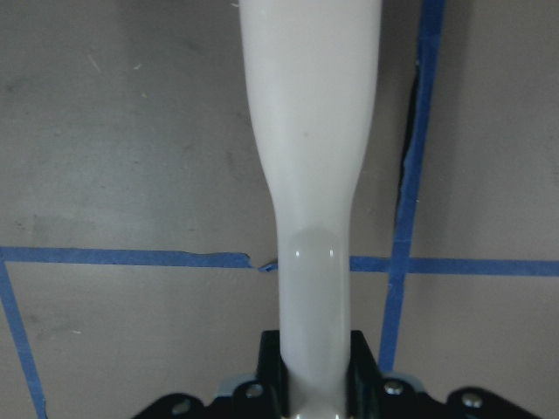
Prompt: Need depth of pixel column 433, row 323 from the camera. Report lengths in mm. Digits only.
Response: 241

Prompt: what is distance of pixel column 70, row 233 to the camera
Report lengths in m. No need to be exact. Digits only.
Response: 0.23

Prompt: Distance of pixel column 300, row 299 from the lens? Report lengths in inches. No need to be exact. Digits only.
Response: 5

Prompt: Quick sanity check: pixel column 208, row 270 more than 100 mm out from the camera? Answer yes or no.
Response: Yes

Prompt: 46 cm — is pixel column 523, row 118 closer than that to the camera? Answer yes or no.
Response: Yes

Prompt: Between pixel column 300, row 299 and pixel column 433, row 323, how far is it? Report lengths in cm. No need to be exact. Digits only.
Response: 14

